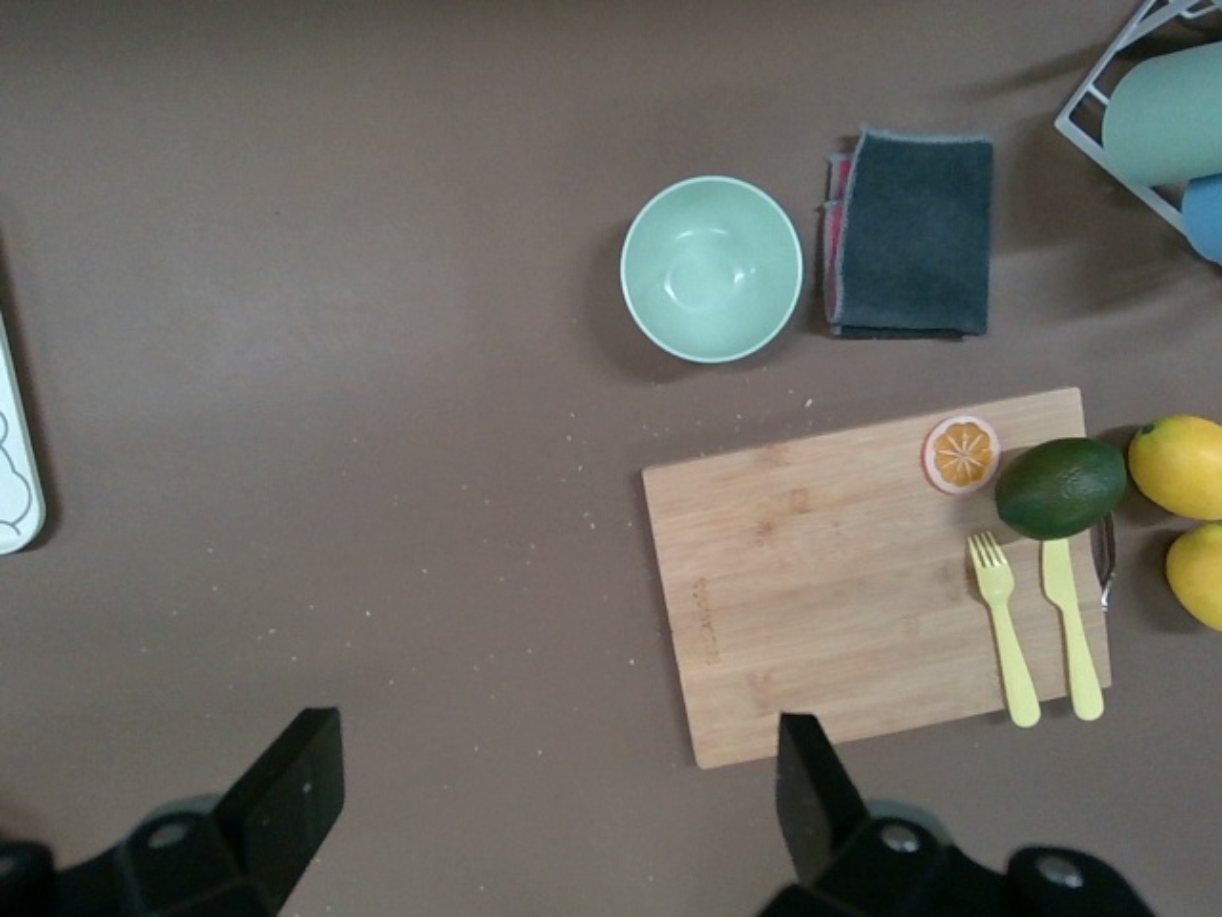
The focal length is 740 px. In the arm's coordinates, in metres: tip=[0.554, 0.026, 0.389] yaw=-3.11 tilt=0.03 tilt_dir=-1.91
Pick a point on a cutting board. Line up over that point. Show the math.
Cutting board: pixel (825, 600)
Spot straight below the gripper: (590, 495)
Offset right in the image ≈ 0.175 m
Offset up in the image ≈ -0.082 m
Image right, in the arm's axes = (cos(yaw), sin(yaw)) = (cos(-3.11), sin(-3.11)) = (-1.000, -0.032)
Image up, in the arm's axes = (-sin(yaw), cos(yaw)) = (0.032, -1.000)
Move = offset right × image right + offset up × image up = 0.175 × (-1.000, -0.032) + (-0.082) × (0.032, -1.000) = (-0.178, 0.076) m
New position = tip + move = (0.554, 0.026) + (-0.178, 0.076) = (0.376, 0.102) m
Length of the move = √((-0.178)² + 0.076²) = 0.194 m
Lined up before moving (within 0.02 m)? 0.194 ≥ 0.02, so no
